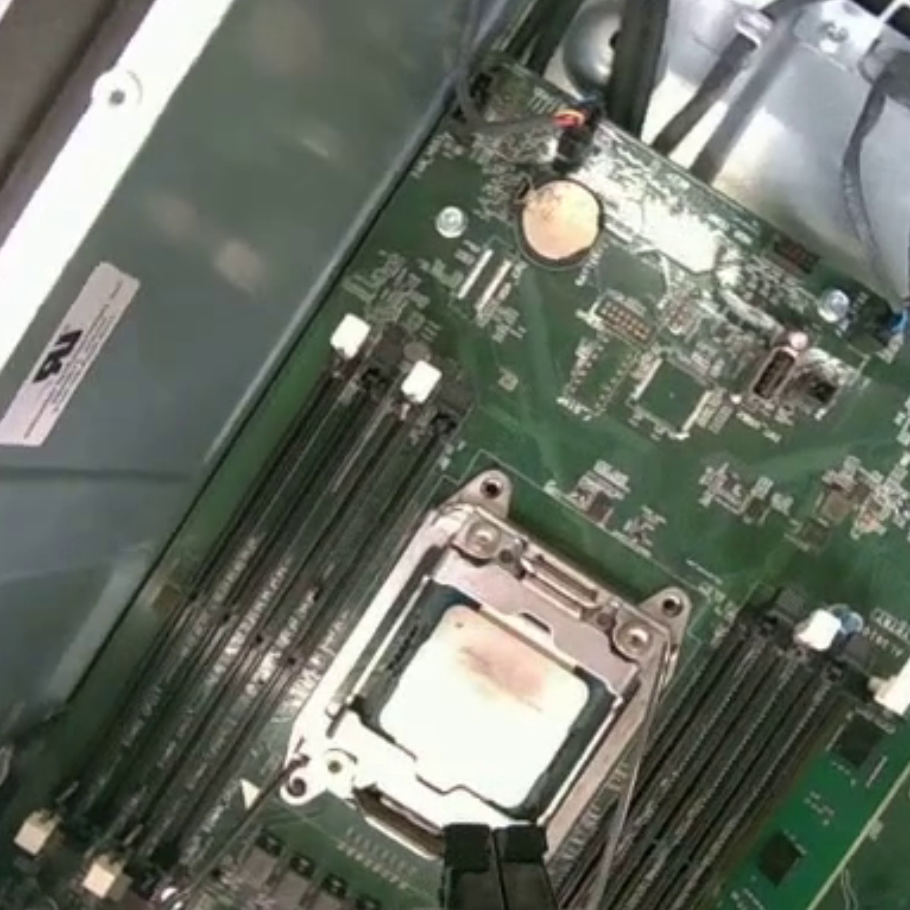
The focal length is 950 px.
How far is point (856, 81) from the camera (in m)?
0.25
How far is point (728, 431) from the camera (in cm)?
24.3
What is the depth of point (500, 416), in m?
0.24
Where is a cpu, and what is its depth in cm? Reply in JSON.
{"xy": [476, 694], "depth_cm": 23.8}
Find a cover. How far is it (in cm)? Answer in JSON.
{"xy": [566, 585], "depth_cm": 23.9}
